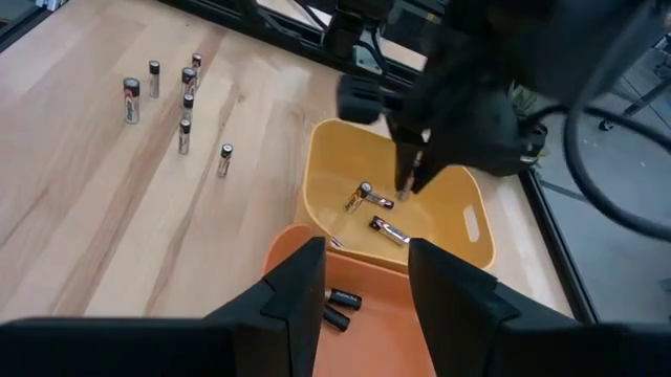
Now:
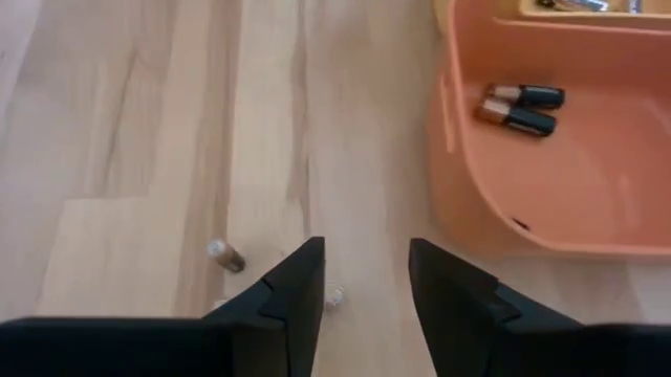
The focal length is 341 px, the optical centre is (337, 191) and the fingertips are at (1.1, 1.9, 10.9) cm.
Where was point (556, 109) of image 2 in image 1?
[357, 310]
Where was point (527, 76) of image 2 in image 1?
[348, 283]
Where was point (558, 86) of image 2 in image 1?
[358, 294]
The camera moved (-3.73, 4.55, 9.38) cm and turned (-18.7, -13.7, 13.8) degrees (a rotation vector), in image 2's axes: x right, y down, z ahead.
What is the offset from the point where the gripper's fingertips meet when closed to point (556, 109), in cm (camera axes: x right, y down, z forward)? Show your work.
Same point in image 1: (357, 310)
Lens distortion: small
Without the rotation = (357, 310) rotated by (18.7, 13.7, -13.8) degrees = (453, 180)
Shift in x = 453 - 556 = -103 px
Pixels from centre = 453 - 337 = 116 px
Depth = (focal length * move right - pixels from centre * move ahead) / shift = (341 * (-3.73) - 116 * 9.38) / (-103) = (-1271.93 - 1088.08) / (-103) = -2360.01 / (-103) = 22.9 cm
Right of the camera ~ 14.9 cm
Down from the camera ~ -5.6 cm
From the fingertips = (right, down, depth) - fingertips = (14.9, -5.6, 22.9) - (1.1, 1.9, 10.9) = (13.8, -7.5, 12.0) cm
Between the fingers? no
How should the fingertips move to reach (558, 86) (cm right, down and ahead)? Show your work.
Same point in image 1: (358, 294)
Lens distortion: small
Without the rotation = (358, 294) rotated by (18.7, 13.7, -13.8) degrees = (451, 164)
Shift in x = 451 - 558 = -107 px
Pixels from centre = 451 - 337 = 114 px
Depth = (focal length * move right - pixels from centre * move ahead) / shift = (341 * (-3.73) - 114 * 9.38) / (-107) = (-1271.93 - 1069.32) / (-107) = -2341.25 / (-107) = 21.9 cm
Right of the camera ~ 14.4 cm
Down from the camera ~ -6.8 cm
From the fingertips = (right, down, depth) - fingertips = (14.4, -6.8, 21.9) - (1.1, 1.9, 10.9) = (13.3, -8.7, 11.0) cm
Between the fingers? no
